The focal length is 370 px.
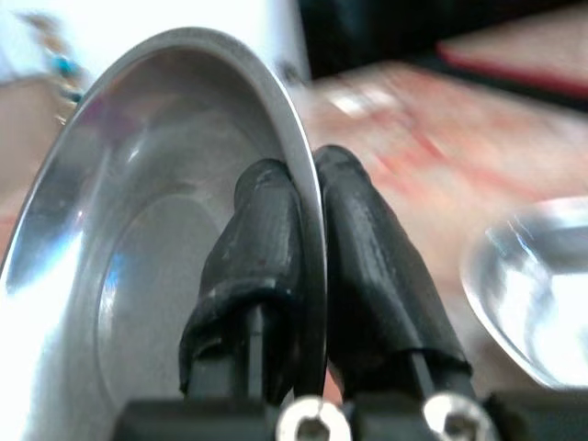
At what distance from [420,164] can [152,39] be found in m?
0.34

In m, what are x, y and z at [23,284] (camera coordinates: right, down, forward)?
(-0.130, 0.033, 0.177)

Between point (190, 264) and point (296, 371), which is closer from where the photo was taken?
point (296, 371)

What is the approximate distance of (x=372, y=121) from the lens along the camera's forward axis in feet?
1.95

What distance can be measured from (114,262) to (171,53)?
101mm

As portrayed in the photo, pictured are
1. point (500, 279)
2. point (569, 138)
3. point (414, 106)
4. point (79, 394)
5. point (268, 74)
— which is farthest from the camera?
point (414, 106)

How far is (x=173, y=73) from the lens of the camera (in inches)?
5.61

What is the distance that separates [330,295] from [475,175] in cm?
35.8

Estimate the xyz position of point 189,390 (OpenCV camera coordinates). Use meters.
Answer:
(-0.018, 0.030, 0.064)

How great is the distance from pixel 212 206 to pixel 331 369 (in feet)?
0.28

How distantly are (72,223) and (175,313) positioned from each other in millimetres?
90

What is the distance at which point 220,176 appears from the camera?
0.448ft

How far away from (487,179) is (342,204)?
341 millimetres

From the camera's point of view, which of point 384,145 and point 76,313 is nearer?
point 76,313

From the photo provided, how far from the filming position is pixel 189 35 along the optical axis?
12.2 cm

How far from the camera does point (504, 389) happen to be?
16.2 cm

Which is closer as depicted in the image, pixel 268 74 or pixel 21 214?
pixel 268 74

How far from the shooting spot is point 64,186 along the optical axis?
18.6 cm

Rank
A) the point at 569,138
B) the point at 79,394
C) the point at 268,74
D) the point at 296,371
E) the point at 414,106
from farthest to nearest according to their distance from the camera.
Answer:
the point at 414,106 > the point at 569,138 > the point at 79,394 > the point at 268,74 > the point at 296,371

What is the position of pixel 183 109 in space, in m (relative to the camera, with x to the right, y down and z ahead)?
(-0.045, -0.044, 0.151)

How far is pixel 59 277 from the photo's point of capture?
18.2 centimetres

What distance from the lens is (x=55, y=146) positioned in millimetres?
182

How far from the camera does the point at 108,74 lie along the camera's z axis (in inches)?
6.34
